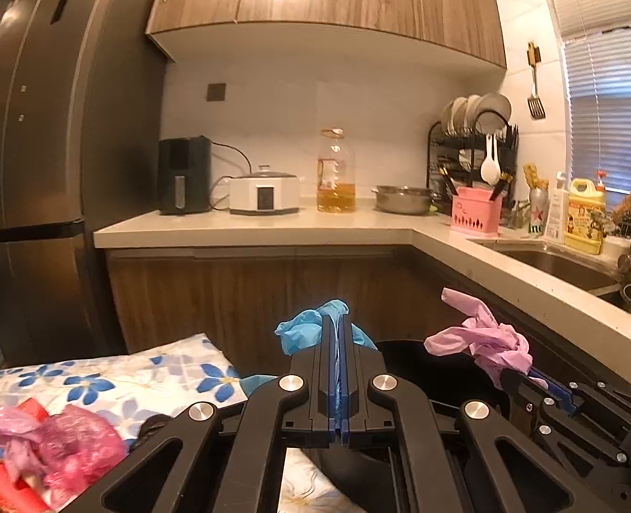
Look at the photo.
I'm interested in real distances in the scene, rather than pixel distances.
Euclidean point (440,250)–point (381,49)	949 millimeters
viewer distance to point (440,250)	654 millimeters
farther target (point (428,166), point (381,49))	point (428,166)
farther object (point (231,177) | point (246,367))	point (231,177)
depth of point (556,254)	680 millimeters
